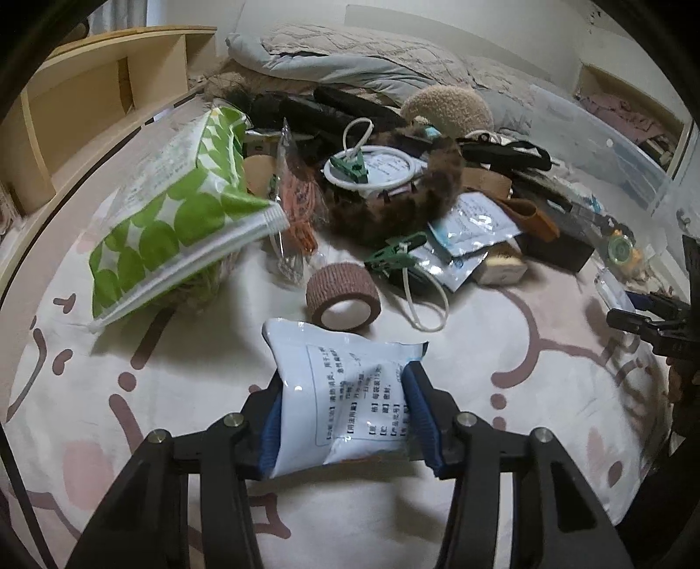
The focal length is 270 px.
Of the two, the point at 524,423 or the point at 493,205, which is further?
the point at 493,205

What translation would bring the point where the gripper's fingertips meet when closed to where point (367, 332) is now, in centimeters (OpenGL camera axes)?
(1.3, 1.5, -3.6)

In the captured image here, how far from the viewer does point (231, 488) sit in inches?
1.89

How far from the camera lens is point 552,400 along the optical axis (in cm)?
14.1

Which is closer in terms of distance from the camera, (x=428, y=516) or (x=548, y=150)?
(x=428, y=516)

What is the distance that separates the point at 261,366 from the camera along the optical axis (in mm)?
143

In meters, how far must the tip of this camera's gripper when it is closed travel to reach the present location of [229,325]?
0.079

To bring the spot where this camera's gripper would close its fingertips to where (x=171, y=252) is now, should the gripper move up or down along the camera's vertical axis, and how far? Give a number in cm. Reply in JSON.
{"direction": "up", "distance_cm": 5.7}

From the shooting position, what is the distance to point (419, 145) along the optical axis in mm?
226

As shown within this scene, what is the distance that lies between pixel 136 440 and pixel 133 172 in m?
0.179

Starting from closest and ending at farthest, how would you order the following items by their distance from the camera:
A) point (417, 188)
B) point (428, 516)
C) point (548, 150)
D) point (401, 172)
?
point (428, 516), point (417, 188), point (401, 172), point (548, 150)

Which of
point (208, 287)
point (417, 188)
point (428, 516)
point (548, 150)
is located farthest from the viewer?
point (548, 150)

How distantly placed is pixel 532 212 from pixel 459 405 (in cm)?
17.4

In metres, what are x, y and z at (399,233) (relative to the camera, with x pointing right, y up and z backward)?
(0.039, 0.050, -0.196)

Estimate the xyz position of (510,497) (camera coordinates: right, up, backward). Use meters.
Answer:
(0.092, -0.112, -0.101)

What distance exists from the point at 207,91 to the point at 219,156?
0.767m

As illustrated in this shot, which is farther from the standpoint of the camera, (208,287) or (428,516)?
(208,287)

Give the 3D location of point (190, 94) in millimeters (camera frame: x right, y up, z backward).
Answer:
(-539, 709, -603)

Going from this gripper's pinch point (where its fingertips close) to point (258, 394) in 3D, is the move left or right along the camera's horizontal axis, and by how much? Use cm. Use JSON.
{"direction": "left", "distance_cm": 3.2}

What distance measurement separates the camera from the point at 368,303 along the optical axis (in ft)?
0.491

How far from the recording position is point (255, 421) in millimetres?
75

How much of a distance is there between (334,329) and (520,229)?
0.182 meters

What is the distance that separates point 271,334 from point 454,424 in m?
0.075

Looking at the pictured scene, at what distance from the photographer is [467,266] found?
0.607 feet

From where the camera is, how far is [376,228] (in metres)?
0.197

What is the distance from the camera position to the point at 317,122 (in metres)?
0.209

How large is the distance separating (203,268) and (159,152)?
0.346 feet
